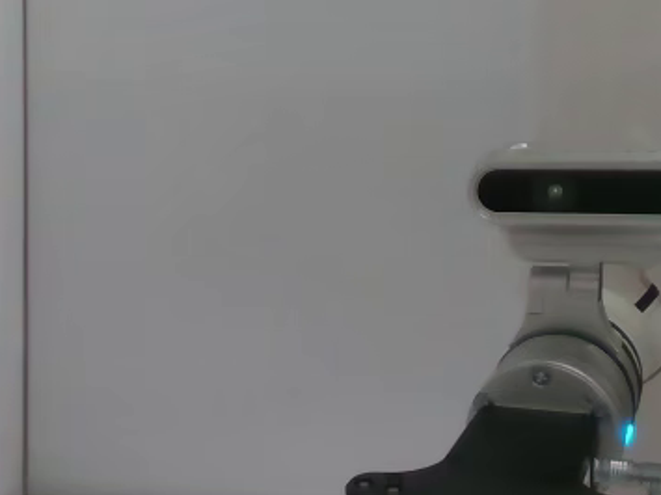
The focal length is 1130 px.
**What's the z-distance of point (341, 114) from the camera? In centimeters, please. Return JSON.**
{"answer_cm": 77.8}

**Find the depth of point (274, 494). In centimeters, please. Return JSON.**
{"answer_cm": 82.0}

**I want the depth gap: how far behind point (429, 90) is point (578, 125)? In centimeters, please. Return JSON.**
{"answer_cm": 65.6}

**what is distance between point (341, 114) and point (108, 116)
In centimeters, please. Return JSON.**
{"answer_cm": 17.0}

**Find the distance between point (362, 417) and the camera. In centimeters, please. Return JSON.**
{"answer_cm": 79.7}

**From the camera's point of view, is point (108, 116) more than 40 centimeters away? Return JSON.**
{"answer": true}

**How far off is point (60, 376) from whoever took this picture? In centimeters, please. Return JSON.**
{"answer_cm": 84.8}

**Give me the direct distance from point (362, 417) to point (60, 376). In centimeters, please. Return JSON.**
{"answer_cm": 22.7}

